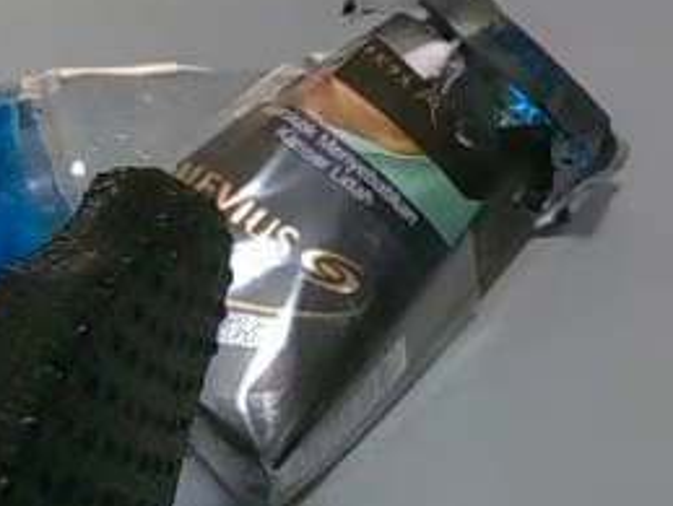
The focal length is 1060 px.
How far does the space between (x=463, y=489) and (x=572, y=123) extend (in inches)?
2.71

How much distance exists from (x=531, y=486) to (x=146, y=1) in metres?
0.21

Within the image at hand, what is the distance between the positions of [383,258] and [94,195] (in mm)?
84

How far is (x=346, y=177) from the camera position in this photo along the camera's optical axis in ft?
0.58

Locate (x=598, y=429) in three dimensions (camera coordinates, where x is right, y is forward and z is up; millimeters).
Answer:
(45, 181, -30)

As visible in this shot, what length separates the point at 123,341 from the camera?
0.265 ft

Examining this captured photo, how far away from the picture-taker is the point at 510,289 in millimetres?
210

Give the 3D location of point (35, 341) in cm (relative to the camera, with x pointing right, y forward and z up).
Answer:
(-2.0, 7.5, -0.6)

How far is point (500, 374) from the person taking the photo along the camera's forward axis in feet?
0.64

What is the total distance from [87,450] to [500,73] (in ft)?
0.43

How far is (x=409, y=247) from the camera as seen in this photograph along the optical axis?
177 millimetres

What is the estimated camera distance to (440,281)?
0.18 m

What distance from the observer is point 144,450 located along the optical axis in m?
0.09

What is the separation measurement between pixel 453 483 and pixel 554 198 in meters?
0.06

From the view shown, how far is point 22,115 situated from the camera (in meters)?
0.20

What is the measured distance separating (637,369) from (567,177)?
0.124ft

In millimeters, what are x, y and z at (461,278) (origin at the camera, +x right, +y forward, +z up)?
(22, 188, -4)

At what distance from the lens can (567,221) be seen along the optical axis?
0.22 metres
